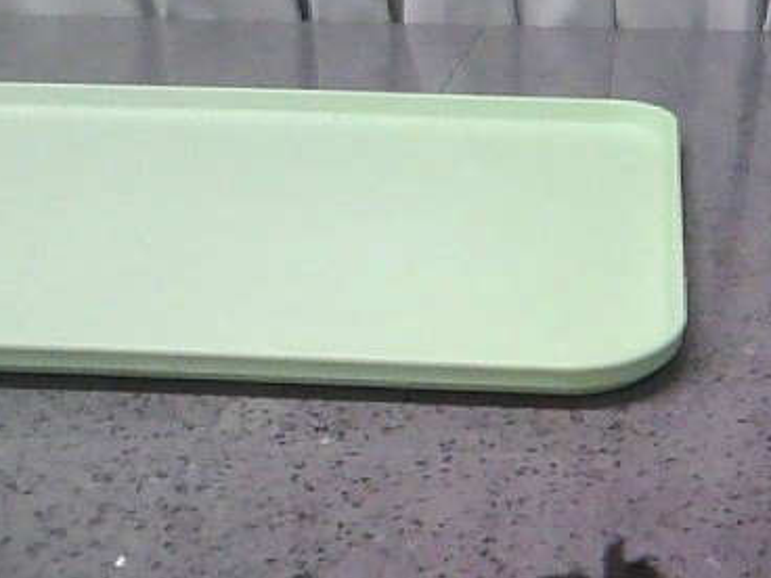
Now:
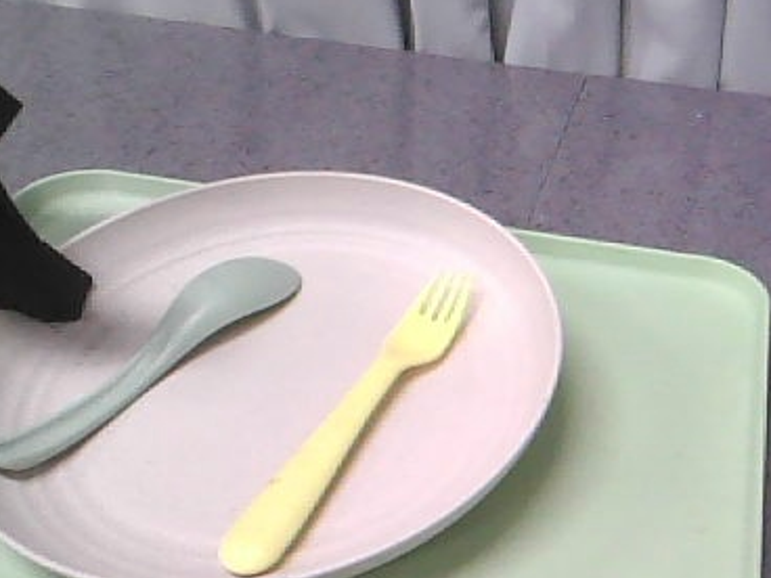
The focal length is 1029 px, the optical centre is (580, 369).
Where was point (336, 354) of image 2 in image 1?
[229, 183]
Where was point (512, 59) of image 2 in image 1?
[410, 18]
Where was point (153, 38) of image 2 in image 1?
[47, 26]
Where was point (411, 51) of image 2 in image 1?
[309, 20]
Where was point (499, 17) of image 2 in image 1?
out of view
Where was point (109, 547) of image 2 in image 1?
out of view
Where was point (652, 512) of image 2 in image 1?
[571, 261]
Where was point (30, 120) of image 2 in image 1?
out of view
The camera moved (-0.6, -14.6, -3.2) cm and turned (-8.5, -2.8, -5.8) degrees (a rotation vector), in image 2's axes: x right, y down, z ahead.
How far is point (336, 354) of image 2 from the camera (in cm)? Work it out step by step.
Match in image 1: (229, 183)
Lens distortion: small
With the camera's turn undone = (229, 183) rotated by (8.5, 2.8, 5.8) degrees = (300, -9)
Shift in y = -9 - 354 = -363 px
Pixels from centre = -9 - 369 = -378 px
Depth = (focal length * move down - pixels from centre * move ahead) / shift = (1029 * (-14.6) - (-378) * (-3.2)) / (-363) = (-15023.4 - 1209.6) / (-363) = -16233 / (-363) = 44.7 cm
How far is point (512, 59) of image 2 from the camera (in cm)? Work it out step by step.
Match in image 1: (410, 18)
Lens distortion: small
With the camera's turn undone = (410, 18) rotated by (8.5, 2.8, 5.8) degrees = (498, -174)
Shift in y = -174 - 59 = -233 px
Pixels from centre = -174 - 369 = -543 px
Depth = (focal length * move down - pixels from centre * move ahead) / shift = (1029 * (-14.6) - (-543) * (-3.2)) / (-233) = (-15023.4 - 1737.6) / (-233) = -16761 / (-233) = 71.9 cm
